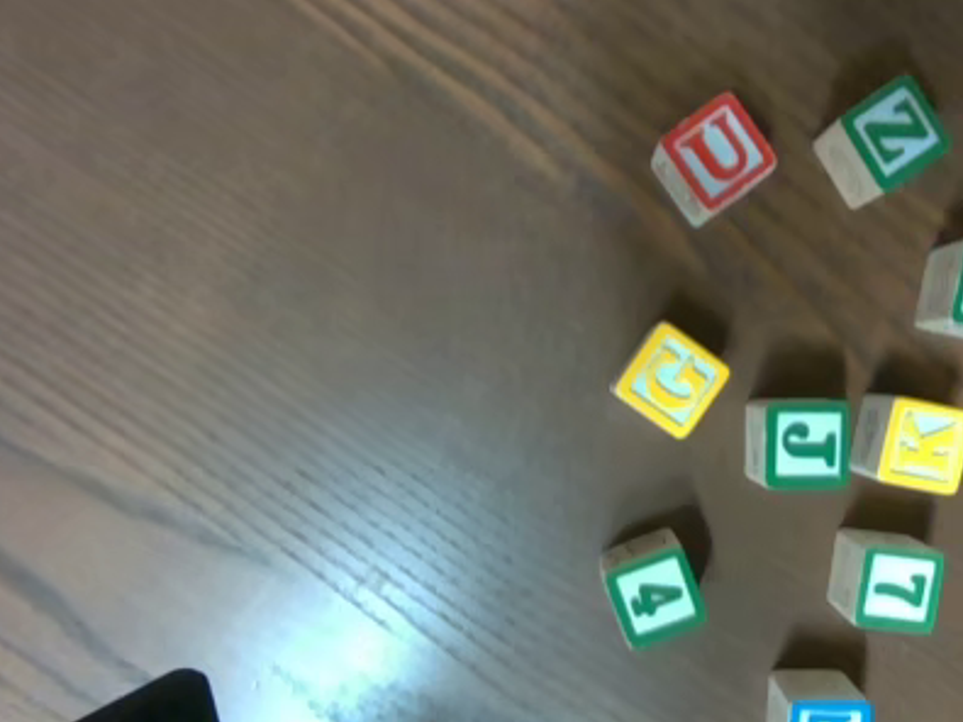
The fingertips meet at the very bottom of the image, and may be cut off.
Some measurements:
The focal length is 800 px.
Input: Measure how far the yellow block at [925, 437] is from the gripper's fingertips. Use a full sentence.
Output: From the end effector fingertips to the yellow block at [925, 437] it is 21.6 cm.
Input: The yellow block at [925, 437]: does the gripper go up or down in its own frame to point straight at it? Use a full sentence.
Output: For pointing at the yellow block at [925, 437], the required vertical shift in the end effector's frame is down.
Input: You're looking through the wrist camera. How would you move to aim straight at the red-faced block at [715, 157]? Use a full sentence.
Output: For the TCP to aim directly at the red-faced block at [715, 157], the required in-plane correction is 3.9 cm right and 4.0 cm up.
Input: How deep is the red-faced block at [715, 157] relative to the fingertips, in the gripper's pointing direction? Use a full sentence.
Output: To be level with the red-faced block at [715, 157], the gripper must still advance 20.9 cm.
